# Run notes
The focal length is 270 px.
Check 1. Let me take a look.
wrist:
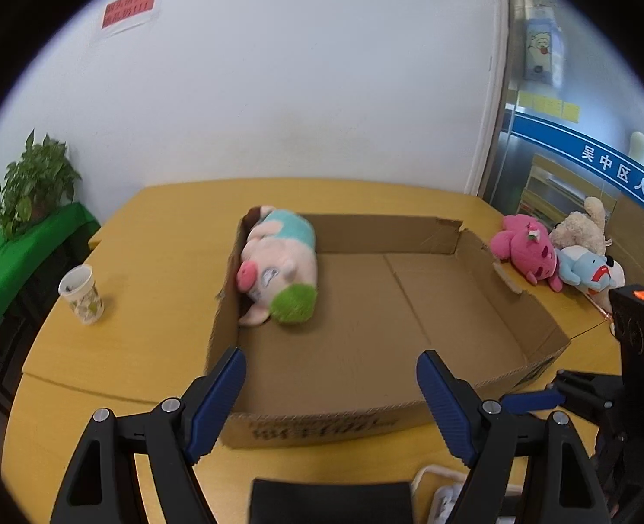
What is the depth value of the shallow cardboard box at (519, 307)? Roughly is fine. 0.33 m
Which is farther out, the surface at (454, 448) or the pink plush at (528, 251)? the pink plush at (528, 251)
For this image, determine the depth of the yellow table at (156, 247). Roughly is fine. 0.46 m
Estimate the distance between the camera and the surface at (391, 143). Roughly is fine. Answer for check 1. 0.84 m
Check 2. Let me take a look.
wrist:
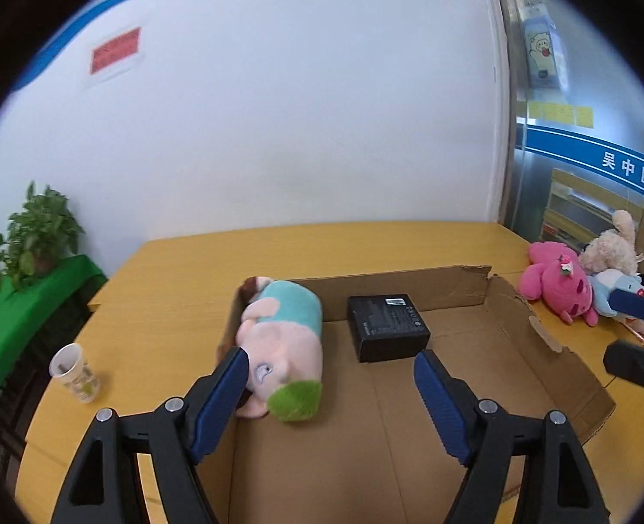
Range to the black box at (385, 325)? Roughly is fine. 0.34 m
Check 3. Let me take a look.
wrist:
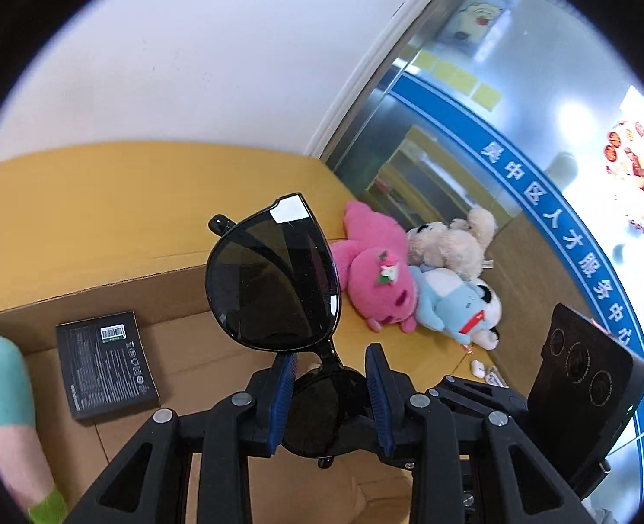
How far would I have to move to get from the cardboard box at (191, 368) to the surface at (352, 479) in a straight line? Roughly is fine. 0.24 m
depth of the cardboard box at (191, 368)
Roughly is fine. 0.26 m
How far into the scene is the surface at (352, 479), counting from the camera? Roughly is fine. 0.25 m
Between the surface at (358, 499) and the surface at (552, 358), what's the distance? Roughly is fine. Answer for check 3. 0.28 m
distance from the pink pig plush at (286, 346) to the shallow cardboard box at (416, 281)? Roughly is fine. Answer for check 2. 0.25 m
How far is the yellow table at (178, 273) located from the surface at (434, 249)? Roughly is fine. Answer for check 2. 0.65 m
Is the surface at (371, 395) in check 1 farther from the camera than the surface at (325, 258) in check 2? no
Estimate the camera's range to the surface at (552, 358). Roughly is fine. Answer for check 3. 0.10 m
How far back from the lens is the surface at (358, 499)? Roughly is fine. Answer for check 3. 0.23 m
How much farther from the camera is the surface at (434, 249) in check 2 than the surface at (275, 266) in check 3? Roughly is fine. 0.57 m
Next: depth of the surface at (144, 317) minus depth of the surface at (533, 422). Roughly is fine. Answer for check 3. 0.15 m
